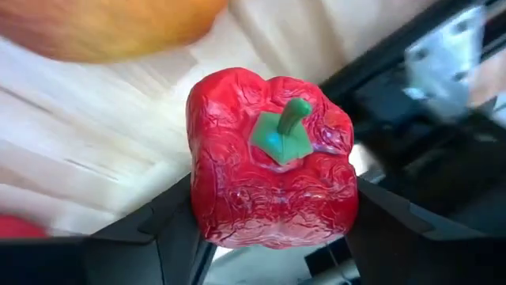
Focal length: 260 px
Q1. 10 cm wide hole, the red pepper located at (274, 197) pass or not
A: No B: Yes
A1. B

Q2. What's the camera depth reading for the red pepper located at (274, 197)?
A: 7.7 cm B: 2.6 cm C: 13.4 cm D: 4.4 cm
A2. A

